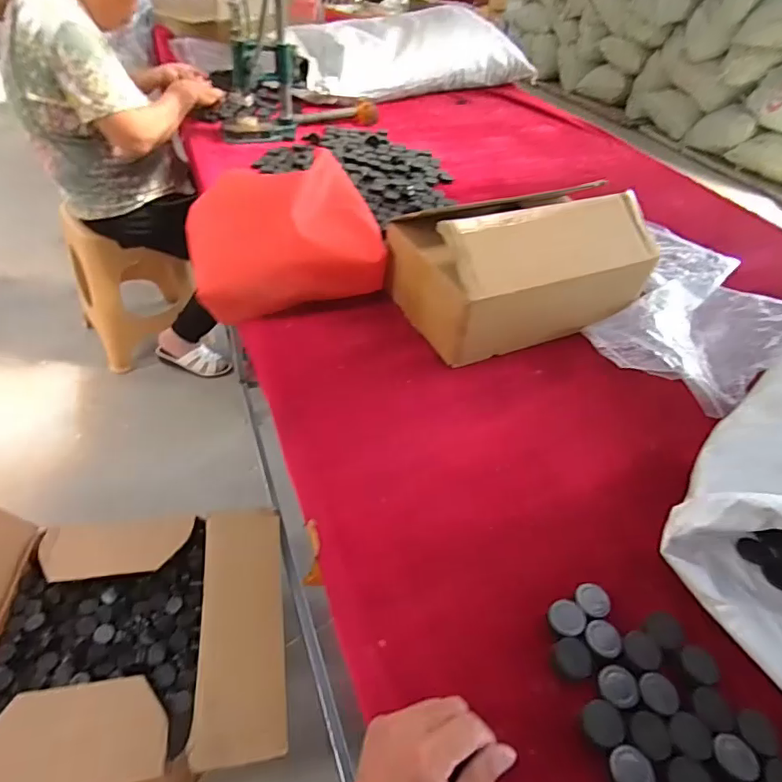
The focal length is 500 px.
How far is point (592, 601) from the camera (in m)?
0.470
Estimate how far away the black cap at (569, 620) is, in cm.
46.3
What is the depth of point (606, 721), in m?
0.398
